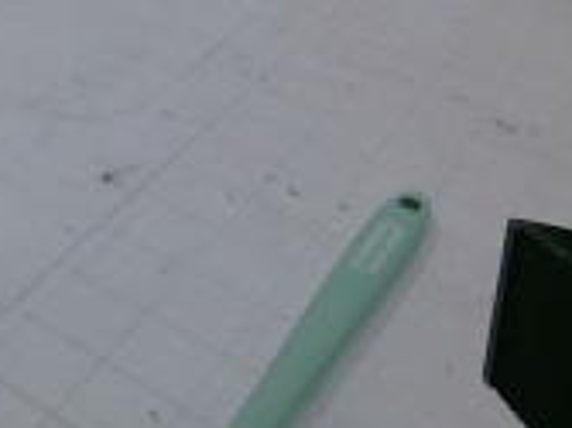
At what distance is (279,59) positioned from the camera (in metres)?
0.309

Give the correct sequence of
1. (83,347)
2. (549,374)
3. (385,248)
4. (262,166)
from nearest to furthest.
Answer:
(549,374) → (83,347) → (385,248) → (262,166)

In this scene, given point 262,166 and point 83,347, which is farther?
point 262,166

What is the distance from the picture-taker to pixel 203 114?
27.2 centimetres

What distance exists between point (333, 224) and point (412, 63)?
0.112m

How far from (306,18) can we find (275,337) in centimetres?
18.5

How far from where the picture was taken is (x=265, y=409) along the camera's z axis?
0.182 meters

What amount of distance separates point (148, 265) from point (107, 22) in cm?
14.7

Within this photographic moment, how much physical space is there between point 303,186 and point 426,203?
0.126 ft

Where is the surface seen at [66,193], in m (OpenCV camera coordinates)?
(-0.069, -0.007, 0.228)

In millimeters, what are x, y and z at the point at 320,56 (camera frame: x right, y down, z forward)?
(12, -65, 315)

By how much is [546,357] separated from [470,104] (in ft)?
0.710

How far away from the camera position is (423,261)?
231 mm

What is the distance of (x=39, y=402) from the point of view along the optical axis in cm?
17.0

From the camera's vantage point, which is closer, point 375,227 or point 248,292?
point 248,292

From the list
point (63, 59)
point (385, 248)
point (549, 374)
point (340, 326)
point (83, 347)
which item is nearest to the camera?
point (549, 374)

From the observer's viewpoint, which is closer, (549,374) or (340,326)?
(549,374)

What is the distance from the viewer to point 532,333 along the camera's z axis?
10.1 centimetres

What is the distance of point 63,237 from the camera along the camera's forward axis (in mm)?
212

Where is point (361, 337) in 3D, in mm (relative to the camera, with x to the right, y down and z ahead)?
(19, 33, 205)

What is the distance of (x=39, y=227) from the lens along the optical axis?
0.700 ft

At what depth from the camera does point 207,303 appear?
0.204 metres

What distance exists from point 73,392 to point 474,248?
12.9 centimetres
